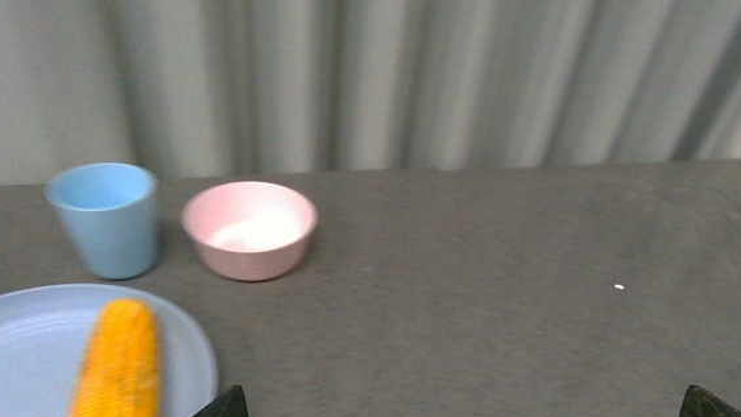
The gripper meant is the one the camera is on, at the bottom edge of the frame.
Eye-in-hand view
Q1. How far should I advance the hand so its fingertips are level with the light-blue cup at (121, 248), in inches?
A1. 12.7

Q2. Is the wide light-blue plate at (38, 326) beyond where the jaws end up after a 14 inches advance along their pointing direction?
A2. Nope

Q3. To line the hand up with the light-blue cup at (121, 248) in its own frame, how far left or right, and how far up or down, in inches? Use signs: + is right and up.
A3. (-10.1, -5.1)

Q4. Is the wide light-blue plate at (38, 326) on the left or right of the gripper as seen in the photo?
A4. left

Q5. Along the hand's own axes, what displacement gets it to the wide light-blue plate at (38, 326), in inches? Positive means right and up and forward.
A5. (-11.7, -6.4, 10.0)

